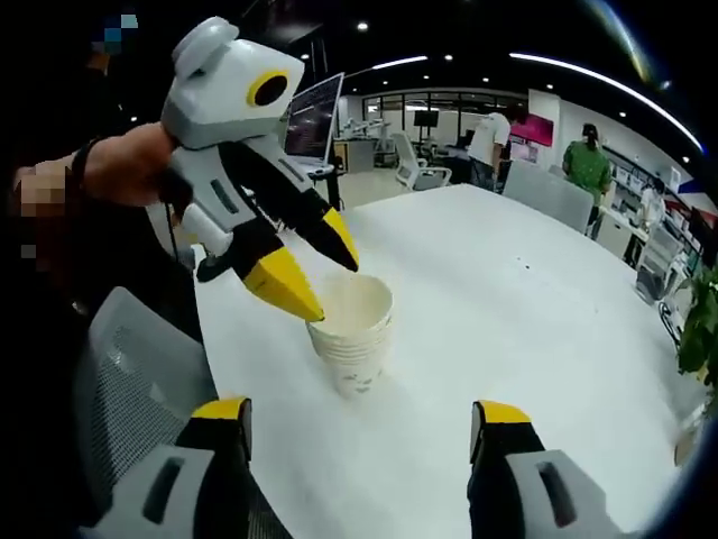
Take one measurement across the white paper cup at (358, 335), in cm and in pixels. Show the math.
True span ≈ 6.5 cm
Edges: (308, 332), (390, 337)
Span in pixels = √((390 - 308)² + (337 - 332)²) = 82 px
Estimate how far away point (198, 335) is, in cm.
32.4
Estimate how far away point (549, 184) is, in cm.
71.7
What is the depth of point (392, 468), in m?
0.176
